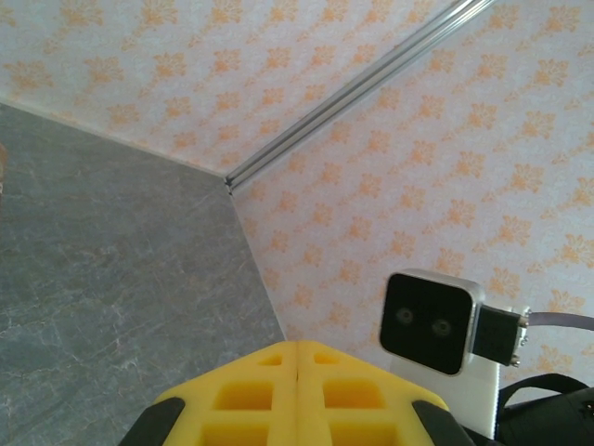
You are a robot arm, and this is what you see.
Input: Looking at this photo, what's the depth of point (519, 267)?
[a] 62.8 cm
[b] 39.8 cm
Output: a
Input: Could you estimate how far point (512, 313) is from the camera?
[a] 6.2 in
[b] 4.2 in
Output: a
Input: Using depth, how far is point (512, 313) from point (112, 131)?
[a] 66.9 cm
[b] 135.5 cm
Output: a
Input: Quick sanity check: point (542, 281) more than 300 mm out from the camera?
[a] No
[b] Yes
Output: b
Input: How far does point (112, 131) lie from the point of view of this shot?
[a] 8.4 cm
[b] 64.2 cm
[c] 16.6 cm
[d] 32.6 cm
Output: b
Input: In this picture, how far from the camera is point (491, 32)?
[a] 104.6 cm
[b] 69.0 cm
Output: b
